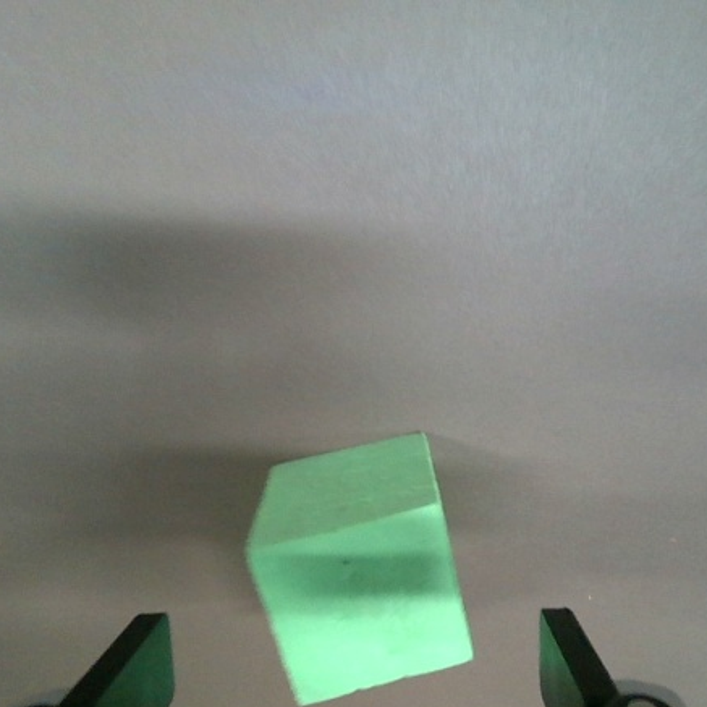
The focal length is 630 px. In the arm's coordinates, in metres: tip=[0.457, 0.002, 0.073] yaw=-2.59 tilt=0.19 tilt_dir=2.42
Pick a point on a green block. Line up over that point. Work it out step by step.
Green block: at (350, 550)
Where the gripper would land: (356, 556)
Gap right in the image ≈ -0.002 m
Gap up in the image ≈ 0.001 m
Image right, in the arm's axes = (cos(yaw), sin(yaw)) = (cos(-2.59), sin(-2.59)) = (-0.852, -0.524)
Image up, in the arm's axes = (-sin(yaw), cos(yaw)) = (0.524, -0.852)
Move = gap right · image right + gap up · image up = -0.002 · (-0.852, -0.524) + 0.001 · (0.524, -0.852) = (0.002, 0.000) m
New position = tip + move = (0.457, 0.002) + (0.002, 0.000) = (0.459, 0.002) m
Length of the move = √(0.002² + 0.000²) = 0.002 m
Lined up before moving (within 0.02 m)? 0.002 < 0.02, so yes
